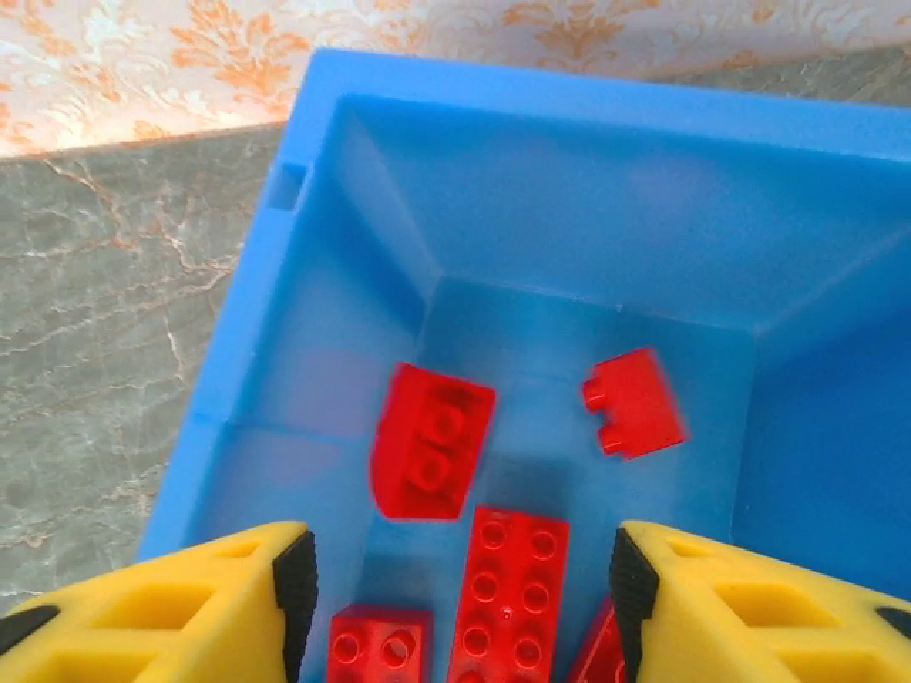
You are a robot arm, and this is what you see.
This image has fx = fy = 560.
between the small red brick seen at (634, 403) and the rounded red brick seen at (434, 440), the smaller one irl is the small red brick.
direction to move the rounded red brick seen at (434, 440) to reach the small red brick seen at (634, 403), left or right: right
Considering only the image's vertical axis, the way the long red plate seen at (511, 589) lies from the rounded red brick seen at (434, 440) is down.
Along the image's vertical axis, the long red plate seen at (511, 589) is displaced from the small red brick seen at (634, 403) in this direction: down.
